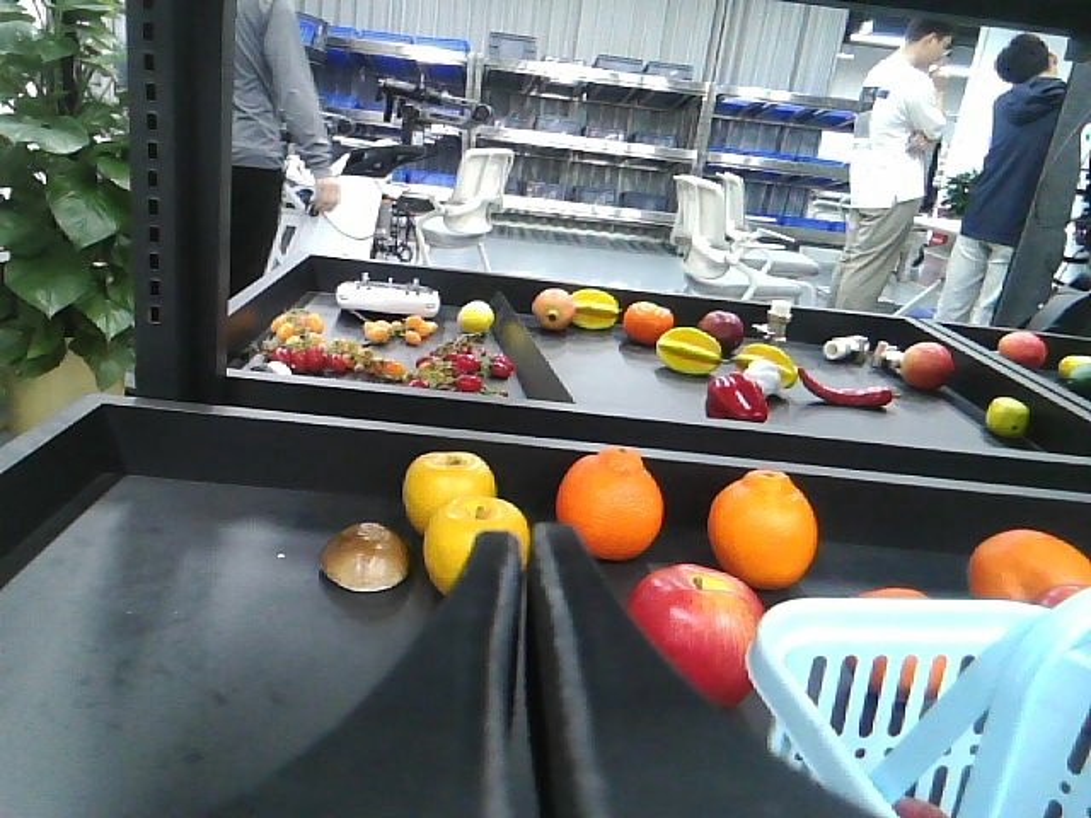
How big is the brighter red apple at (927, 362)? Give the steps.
True size ≈ 7.1 cm
Endpoints: (927, 343), (927, 389)
Apparent size = 389 − 343 = 46 px
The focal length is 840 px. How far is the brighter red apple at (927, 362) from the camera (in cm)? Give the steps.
Depth = focal length × true size ÷ apparent size = 840 × 7.1 ÷ 46 = 129.7 cm
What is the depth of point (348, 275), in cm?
143.9
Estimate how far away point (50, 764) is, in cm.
43.9
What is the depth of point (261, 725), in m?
0.49
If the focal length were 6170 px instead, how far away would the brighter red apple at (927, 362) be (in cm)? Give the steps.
Depth = focal length × true size ÷ apparent size = 6170 × 7.1 ÷ 46 = 952.3 cm
